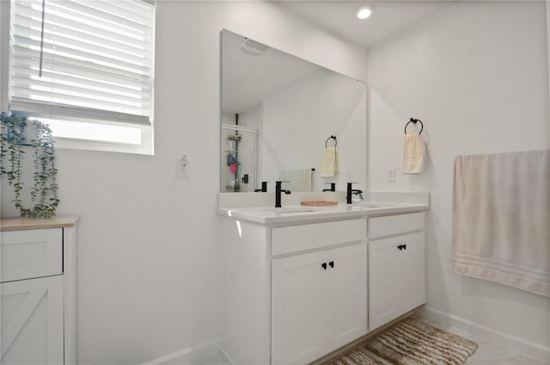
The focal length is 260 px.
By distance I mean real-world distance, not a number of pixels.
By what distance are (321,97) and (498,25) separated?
1268 mm

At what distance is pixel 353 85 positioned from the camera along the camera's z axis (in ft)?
8.20

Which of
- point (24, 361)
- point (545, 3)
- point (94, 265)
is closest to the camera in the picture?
point (24, 361)

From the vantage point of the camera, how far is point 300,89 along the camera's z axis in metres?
2.13

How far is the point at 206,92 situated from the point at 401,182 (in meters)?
1.78

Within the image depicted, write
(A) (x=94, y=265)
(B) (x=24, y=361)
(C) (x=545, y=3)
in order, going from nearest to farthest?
(B) (x=24, y=361) < (A) (x=94, y=265) < (C) (x=545, y=3)

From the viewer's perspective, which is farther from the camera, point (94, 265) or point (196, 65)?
point (196, 65)

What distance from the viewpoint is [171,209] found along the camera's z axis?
5.04 feet

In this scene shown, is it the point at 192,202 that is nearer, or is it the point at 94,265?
the point at 94,265

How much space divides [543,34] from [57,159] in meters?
2.83

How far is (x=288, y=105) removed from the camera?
207 cm

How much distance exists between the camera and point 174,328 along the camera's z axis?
5.05 ft

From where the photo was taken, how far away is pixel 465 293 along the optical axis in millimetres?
1938

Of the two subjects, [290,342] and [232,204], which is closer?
[290,342]

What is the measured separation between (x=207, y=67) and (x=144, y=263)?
124 cm

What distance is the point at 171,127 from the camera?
1553mm

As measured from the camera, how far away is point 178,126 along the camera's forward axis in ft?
5.16

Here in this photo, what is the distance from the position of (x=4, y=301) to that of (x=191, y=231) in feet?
2.67

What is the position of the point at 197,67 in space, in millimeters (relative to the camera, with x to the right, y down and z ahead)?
(-488, -720, 1642)

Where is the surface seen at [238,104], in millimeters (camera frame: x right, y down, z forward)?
(-250, -532, 1791)

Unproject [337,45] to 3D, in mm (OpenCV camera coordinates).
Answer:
(563, -1239, 2365)

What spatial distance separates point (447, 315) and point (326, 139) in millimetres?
1678

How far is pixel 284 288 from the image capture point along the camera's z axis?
4.36 feet
